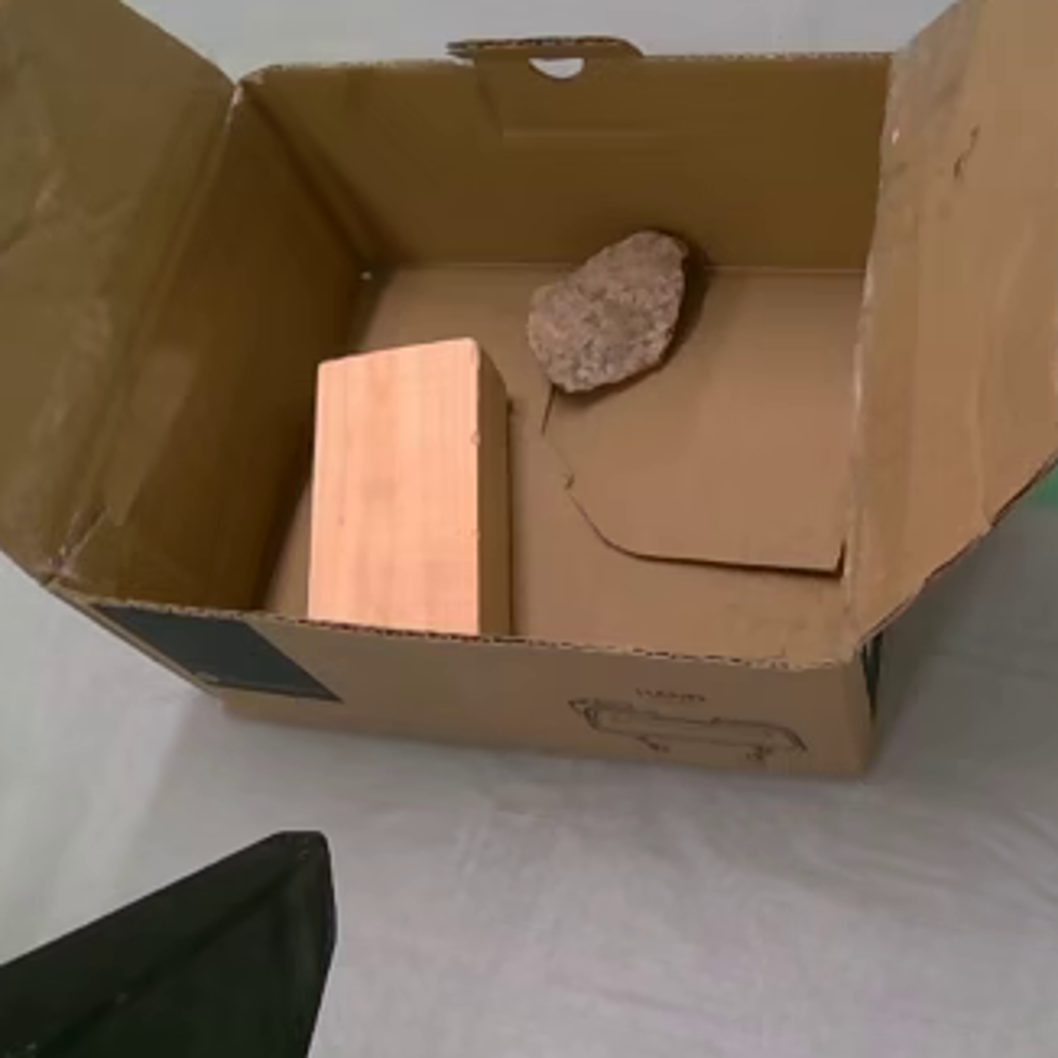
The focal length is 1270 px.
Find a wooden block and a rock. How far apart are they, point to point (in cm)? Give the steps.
Wooden block: at (410, 420), depth ≈ 42.3 cm
Rock: at (605, 322), depth ≈ 44.7 cm
Difference in the image plane ≈ 7.5 cm
Depth difference = 44.7 - 42.3 = 2.4 cm
Distance = √(difference in the image plane² + depth difference²) = √(7.5² + 2.4²) = 7.9 cm
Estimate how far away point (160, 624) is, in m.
0.361
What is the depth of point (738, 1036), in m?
0.371
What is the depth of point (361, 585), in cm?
40.6
